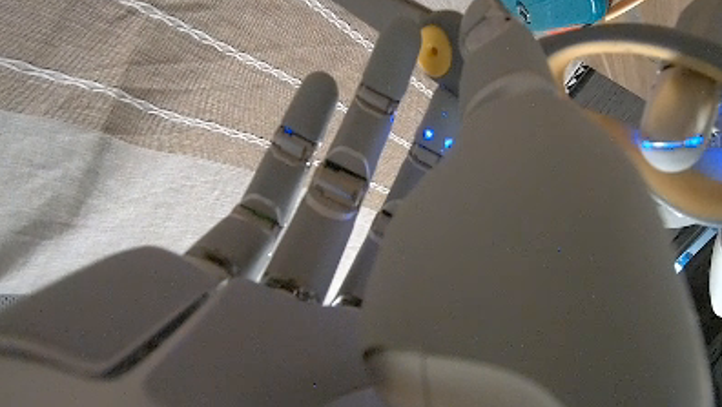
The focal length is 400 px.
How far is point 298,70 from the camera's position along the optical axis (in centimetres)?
64.2

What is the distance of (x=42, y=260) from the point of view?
624 millimetres

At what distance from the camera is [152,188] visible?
636 mm

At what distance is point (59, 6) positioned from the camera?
0.48 meters

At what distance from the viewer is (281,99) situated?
65.7 centimetres

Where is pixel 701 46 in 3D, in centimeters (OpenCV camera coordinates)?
(9.7, -4.1, 10.4)

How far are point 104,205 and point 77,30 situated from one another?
0.728ft

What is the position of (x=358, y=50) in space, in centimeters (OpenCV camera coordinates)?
(0.0, -23.2, 67.4)

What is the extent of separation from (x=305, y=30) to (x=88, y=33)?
0.838ft

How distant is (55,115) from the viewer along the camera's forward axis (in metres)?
0.53

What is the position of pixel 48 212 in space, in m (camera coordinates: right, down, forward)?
(-0.404, 0.012, 0.591)

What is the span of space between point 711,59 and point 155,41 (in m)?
0.57

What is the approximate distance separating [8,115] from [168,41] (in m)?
0.19

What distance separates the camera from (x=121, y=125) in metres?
0.57

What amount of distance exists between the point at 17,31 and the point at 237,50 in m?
0.22

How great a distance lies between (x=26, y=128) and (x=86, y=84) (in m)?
0.08

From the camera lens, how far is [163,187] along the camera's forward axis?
2.106ft

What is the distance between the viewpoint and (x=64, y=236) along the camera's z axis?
617mm
